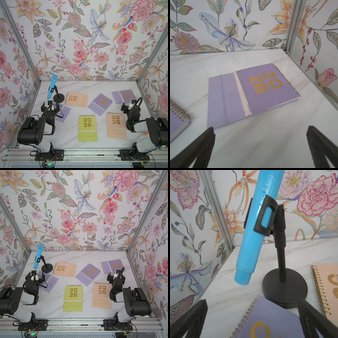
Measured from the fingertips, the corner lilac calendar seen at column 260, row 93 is 144 millimetres away.
